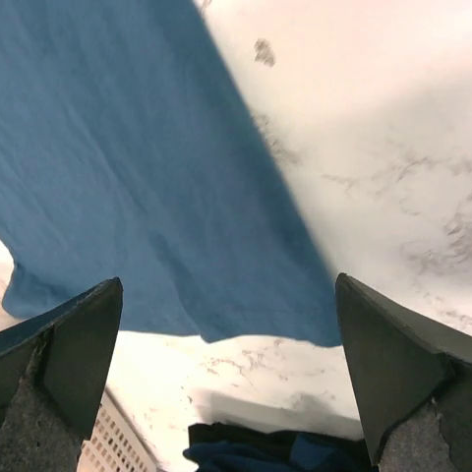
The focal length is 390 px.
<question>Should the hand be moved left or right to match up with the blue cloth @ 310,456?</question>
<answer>right</answer>
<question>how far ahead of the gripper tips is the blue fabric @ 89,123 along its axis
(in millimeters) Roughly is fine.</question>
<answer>124</answer>
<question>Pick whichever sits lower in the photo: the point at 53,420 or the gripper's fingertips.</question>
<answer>the point at 53,420</answer>
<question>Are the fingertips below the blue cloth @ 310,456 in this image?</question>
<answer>no</answer>
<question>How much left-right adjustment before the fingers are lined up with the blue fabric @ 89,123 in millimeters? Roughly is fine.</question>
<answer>85 to the left</answer>
